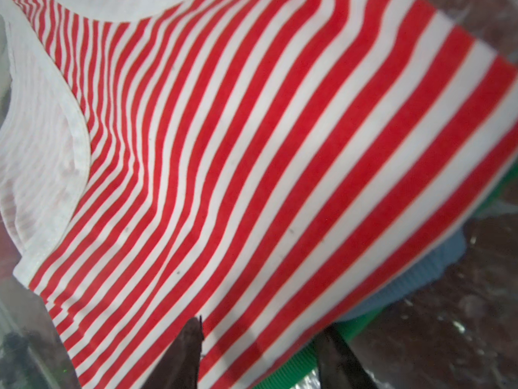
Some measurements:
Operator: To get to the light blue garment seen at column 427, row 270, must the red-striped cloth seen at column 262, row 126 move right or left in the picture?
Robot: right
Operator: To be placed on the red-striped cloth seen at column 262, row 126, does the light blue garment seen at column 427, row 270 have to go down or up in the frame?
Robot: up
